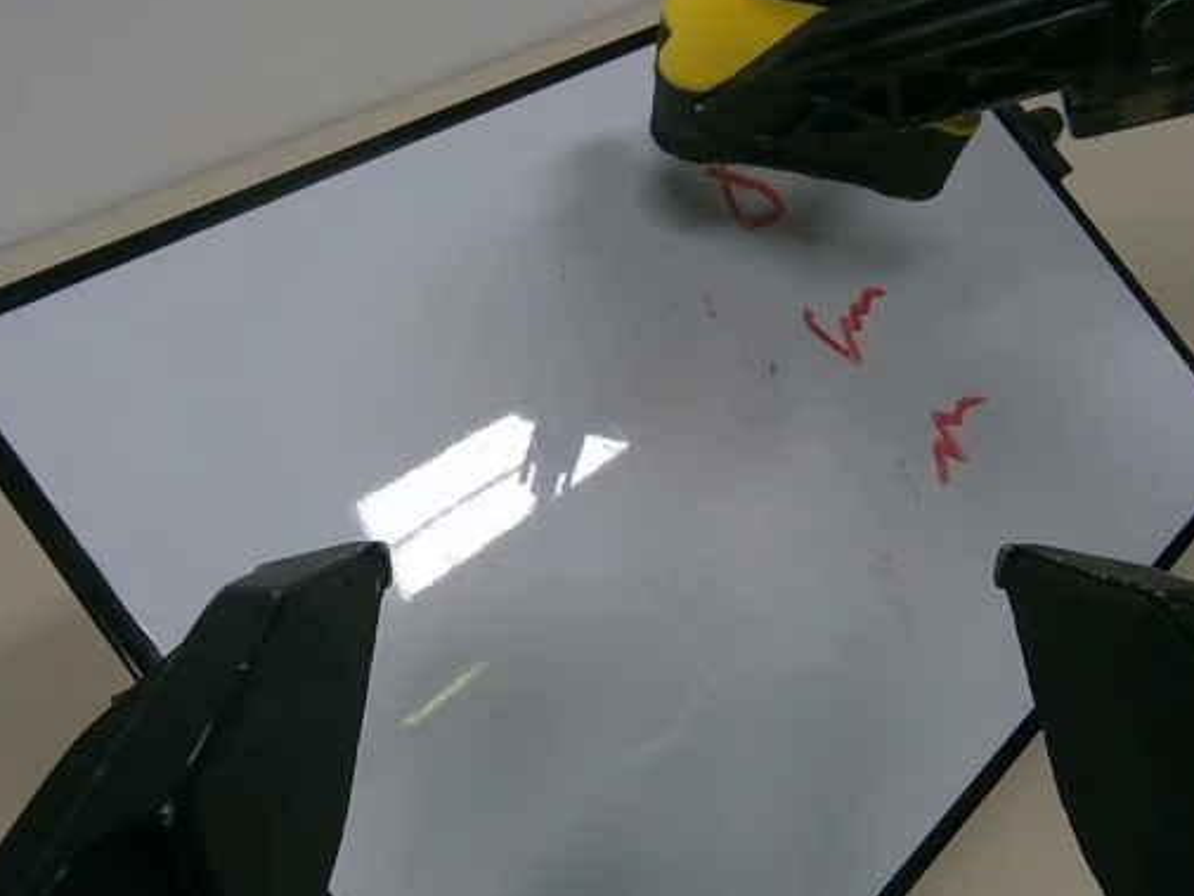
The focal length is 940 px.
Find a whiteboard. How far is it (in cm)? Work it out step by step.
Pixel: (698, 658)
Opposite edges: (367, 148), (930, 834)
Size in pixels = sqrt((930 - 367)^2 + (834 - 148)^2) = 887 px
True size: about 19.3 cm
Depth = focal length * true size / size in pixels = 940 * 19.3 / 887 = 20.5 cm
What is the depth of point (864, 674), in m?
0.206
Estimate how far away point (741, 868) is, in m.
0.183
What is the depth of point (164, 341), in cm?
17.3
